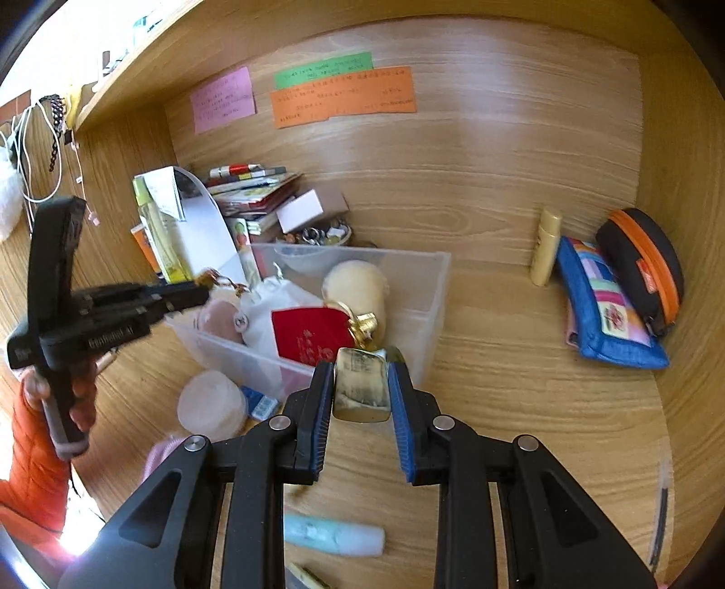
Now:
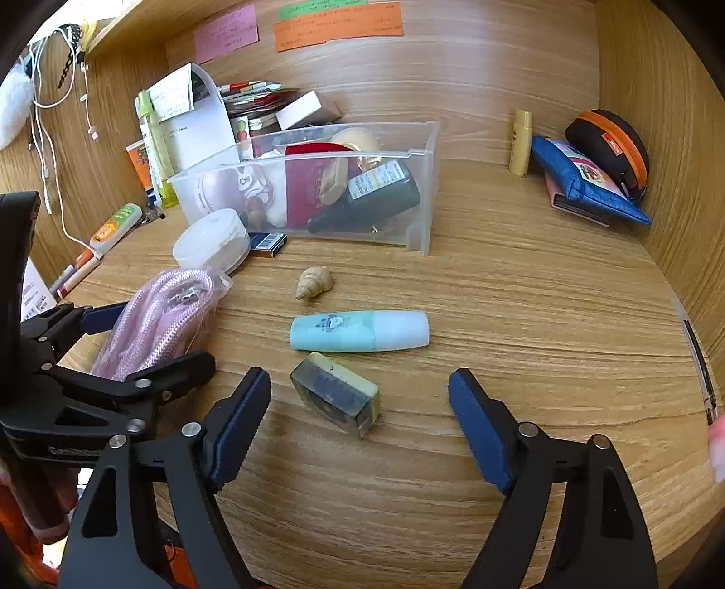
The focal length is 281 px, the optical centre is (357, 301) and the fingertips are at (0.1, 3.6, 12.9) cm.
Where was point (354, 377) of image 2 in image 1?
[316, 586]
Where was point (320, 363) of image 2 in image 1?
[294, 572]
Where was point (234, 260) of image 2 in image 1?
[231, 430]
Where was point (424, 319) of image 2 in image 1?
[381, 535]
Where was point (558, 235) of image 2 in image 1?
[558, 399]
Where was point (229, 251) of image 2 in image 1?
[226, 426]
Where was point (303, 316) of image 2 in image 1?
[290, 513]
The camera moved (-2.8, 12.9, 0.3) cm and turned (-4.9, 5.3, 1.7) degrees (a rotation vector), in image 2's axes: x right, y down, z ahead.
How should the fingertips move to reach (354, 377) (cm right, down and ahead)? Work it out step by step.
Match in image 1: (316, 586)
Lens distortion: too large to triangulate
Depth by eye ≈ 10.5 cm
Right of the camera = (x − centre x) × depth ÷ focal length = (354 − 357) × 10.5 ÷ 281 = -0.1 cm
Down from the camera = (y − centre y) × depth ÷ focal length = (377 − 301) × 10.5 ÷ 281 = 2.8 cm
From the fingertips = (right, down, depth) − fingertips = (-0.1, 2.8, 10.5) − (0.1, 3.6, 12.9) = (-0.2, -0.8, -2.4) cm
Between the fingers? maybe
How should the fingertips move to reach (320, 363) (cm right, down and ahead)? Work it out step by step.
Match in image 1: (294, 572)
Lens distortion: too large to triangulate
Depth by eye ≈ 11.1 cm
Right of the camera = (x − centre x) × depth ÷ focal length = (320 − 357) × 11.1 ÷ 281 = -1.5 cm
Down from the camera = (y − centre y) × depth ÷ focal length = (363 − 301) × 11.1 ÷ 281 = 2.4 cm
From the fingertips = (right, down, depth) − fingertips = (-1.5, 2.4, 11.1) − (0.1, 3.6, 12.9) = (-1.6, -1.2, -1.8) cm
Between the fingers? maybe
